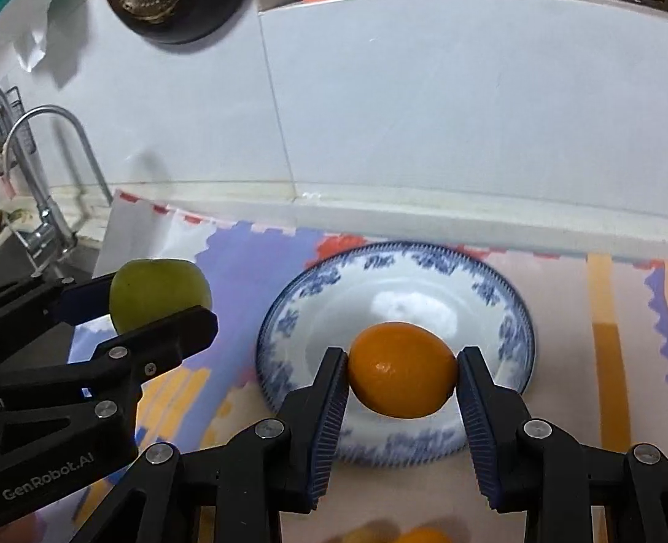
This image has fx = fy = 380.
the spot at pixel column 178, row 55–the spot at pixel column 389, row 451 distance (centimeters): 43
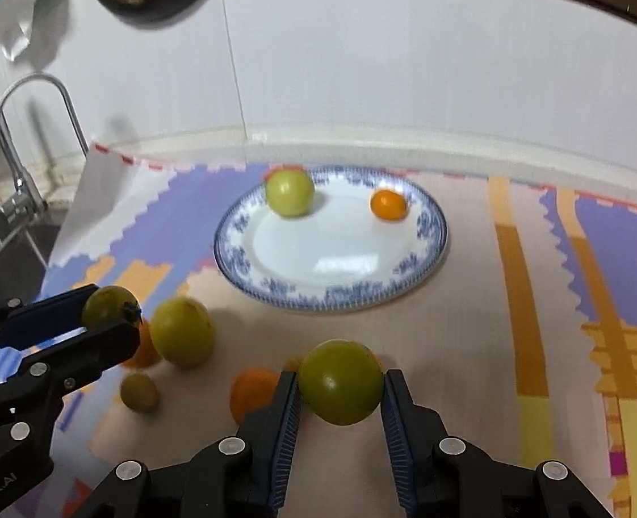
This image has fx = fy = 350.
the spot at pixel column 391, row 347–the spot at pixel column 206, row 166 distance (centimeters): 37
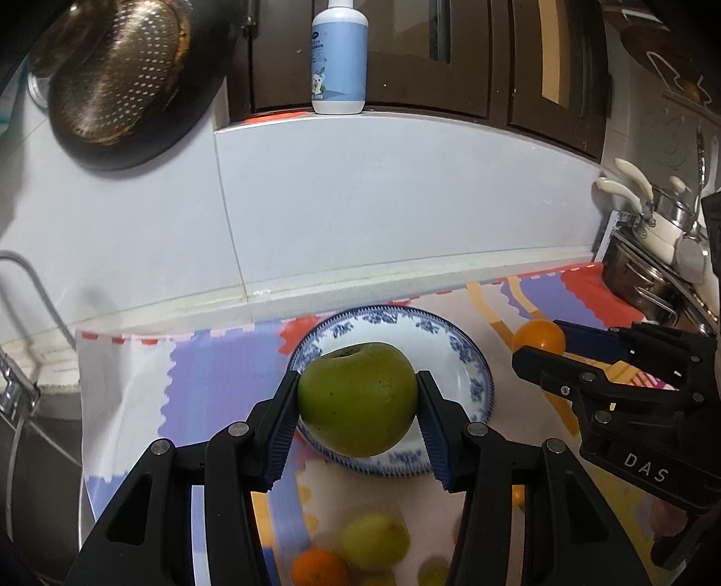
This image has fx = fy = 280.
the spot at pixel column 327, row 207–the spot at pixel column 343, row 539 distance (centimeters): 31
